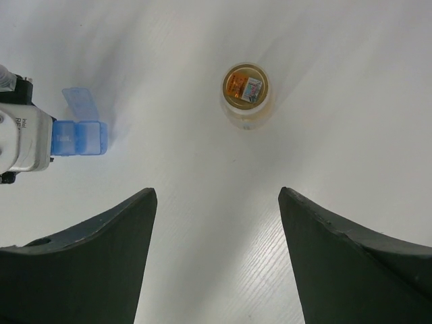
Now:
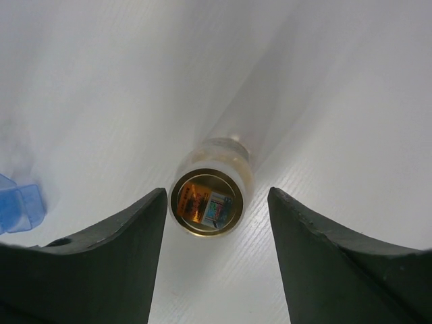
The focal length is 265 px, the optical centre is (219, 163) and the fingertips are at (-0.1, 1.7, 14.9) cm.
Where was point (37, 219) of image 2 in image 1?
[105, 147]
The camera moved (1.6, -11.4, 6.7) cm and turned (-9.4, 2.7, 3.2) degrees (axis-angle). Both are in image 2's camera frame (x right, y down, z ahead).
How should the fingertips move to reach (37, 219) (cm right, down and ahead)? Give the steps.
Same point in image 1: (105, 147)
Lens distortion: small
Without the rotation = (105, 147) rotated by (9.4, -2.7, -3.2) degrees = (85, 109)
Parallax in y = 109 - 219 = -110 px
Pixels from centre = 109 - 163 = -54 px
Depth = (focal length * move down - pixels from centre * move ahead) / parallax = (265 * (-11.4) - (-54) * 6.7) / (-110) = (-3021 - (-361.8)) / (-110) = -2659.2 / (-110) = 24.2 cm
Right of the camera: about -16.8 cm
Down from the camera: about 5.1 cm
Offset = (right, down, depth) - fingertips = (-16.8, 5.1, 24.2) - (-0.1, 1.7, 14.9) = (-16.7, 3.4, 9.3) cm
Between the fingers? no
